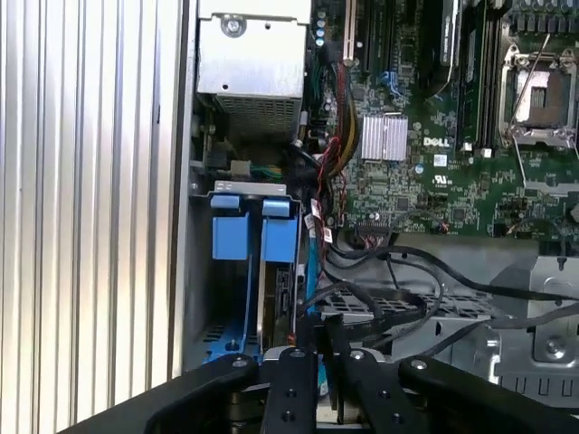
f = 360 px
[request] Camera distance of the blue-framed disk near (277, 258)? Roughly is fine. Use a full sentence.
[reply] In this image, the depth of the blue-framed disk near (277, 258) is roughly 221mm.
[request] What's the z-distance of the spot at (472, 400) from the camera? Roughly is fine. Tell me briefly.
[reply] The spot at (472, 400) lies at roughly 86mm from the camera.
[request] Check: the spot at (381, 117) nearer than 200mm to camera?
[reply] No
[request] Along the viewing direction, how far away is the spot at (66, 254)? Roughly is fine. Answer in a sentence.
[reply] The distance from the camera to the spot at (66, 254) comes out to 360mm.
[request] Now determine: the spot at (415, 218) or the spot at (160, 418), which is farther from the camera? Use a full sentence.
[reply] Given the spot at (415, 218) and the spot at (160, 418), the farther one from the lens is the spot at (415, 218).
[request] which one is more distant the spot at (528, 403) or the spot at (236, 174)
Use a full sentence.
[reply] Between the spot at (528, 403) and the spot at (236, 174), the object deeper in the scene is the spot at (236, 174).
